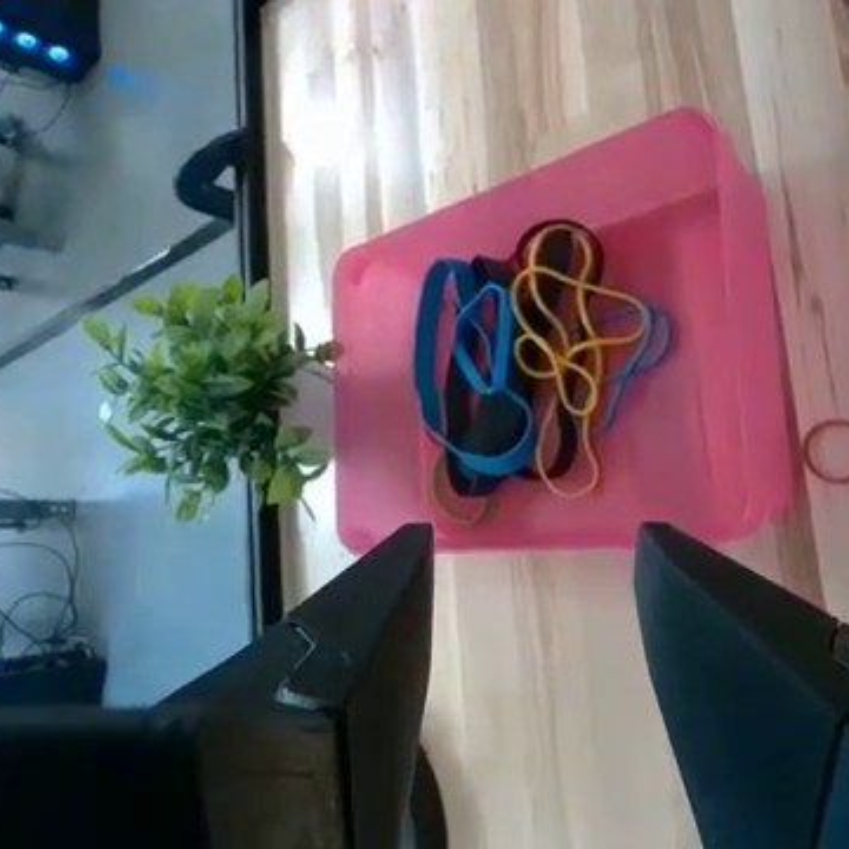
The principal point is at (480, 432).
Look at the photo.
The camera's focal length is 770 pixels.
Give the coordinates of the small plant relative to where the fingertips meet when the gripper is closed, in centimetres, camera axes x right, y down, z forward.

(-17.1, -4.3, 33.7)

